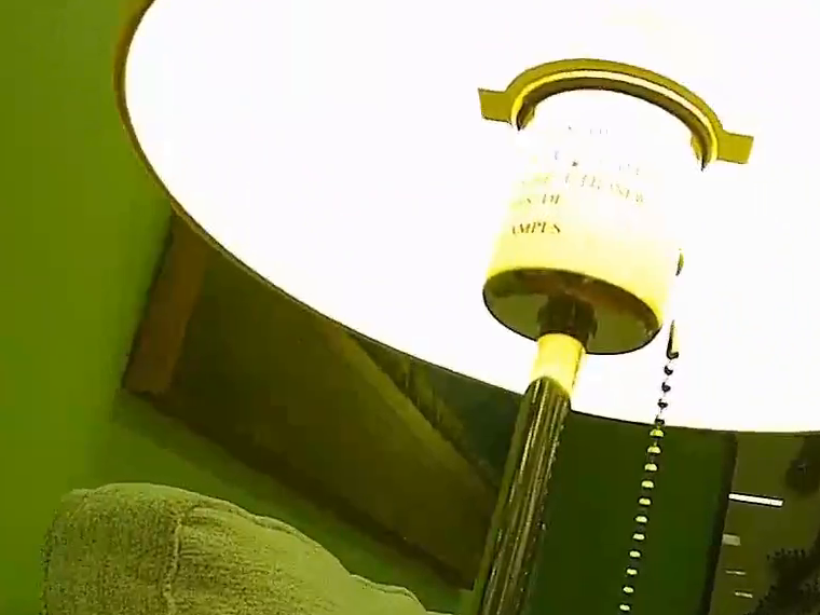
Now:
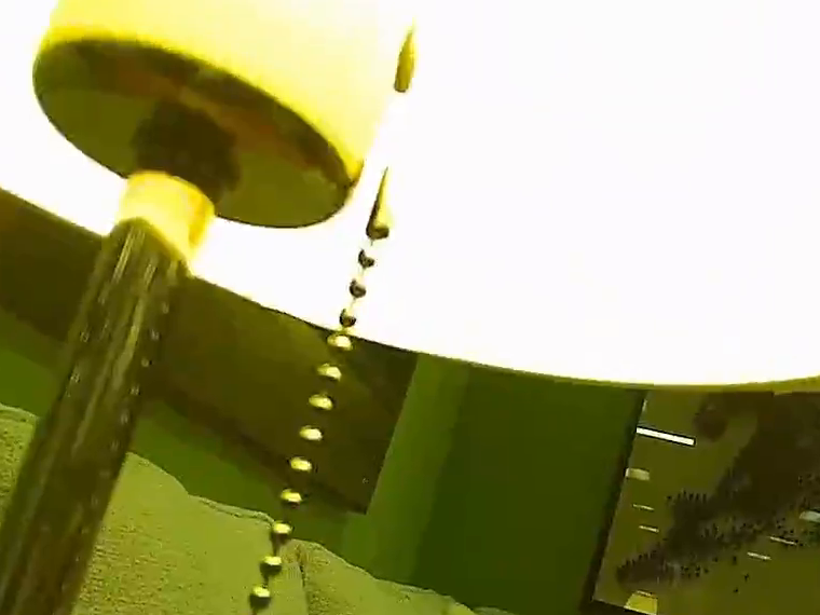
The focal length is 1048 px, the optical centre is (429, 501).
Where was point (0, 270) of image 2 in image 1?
[172, 386]
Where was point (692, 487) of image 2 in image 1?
[789, 544]
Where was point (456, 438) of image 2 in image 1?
[555, 513]
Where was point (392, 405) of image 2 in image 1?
[494, 483]
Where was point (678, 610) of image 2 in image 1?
out of view
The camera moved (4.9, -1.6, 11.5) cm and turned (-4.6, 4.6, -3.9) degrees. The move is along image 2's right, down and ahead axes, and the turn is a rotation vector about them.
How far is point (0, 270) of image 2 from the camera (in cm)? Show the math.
In image 1: (172, 386)
Lens distortion: too large to triangulate
Estimated depth ≈ 94.0 cm
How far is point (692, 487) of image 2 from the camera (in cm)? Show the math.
In image 1: (789, 544)
Lens distortion: small
With the camera's turn undone = (789, 544) rotated by (4.6, -4.6, 3.9) degrees = (696, 481)
Parallax in y = 481 - 487 = -6 px, too small to triangulate
Estimated depth ≈ 278.5 cm
